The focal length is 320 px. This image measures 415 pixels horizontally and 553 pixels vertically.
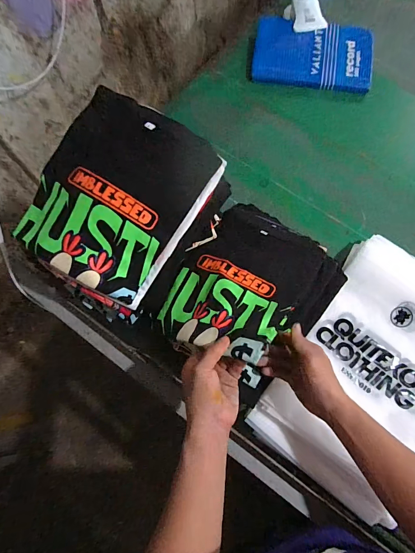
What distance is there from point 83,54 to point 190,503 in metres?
1.60

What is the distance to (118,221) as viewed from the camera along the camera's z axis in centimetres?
49.1

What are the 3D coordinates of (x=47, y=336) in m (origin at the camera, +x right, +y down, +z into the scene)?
(-0.762, 0.300, 1.629)

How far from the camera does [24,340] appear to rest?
5.396ft

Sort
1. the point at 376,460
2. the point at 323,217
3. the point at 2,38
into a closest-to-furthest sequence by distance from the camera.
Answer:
the point at 376,460 < the point at 323,217 < the point at 2,38

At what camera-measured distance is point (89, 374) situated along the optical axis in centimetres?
156.9

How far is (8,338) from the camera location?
63.54 inches

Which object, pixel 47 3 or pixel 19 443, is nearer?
pixel 47 3

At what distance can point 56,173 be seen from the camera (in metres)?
0.52

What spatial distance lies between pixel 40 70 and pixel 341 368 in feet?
4.40

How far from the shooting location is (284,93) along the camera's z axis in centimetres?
80.7

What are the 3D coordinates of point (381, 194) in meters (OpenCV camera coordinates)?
(0.374, -0.171, 0.665)

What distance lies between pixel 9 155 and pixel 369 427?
1.41 metres

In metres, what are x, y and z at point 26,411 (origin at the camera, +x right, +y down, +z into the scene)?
(-0.810, 0.622, 1.509)

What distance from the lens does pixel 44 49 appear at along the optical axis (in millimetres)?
1258

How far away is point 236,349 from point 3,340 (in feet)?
5.13

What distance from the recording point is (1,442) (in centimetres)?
145.5

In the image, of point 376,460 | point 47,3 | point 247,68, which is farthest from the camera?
point 47,3

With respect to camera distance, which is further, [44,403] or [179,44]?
[179,44]

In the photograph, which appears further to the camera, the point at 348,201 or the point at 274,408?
the point at 348,201

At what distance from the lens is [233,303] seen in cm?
47.8

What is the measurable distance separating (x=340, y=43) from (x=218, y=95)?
1.086 ft

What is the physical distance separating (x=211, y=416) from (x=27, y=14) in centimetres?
141.6
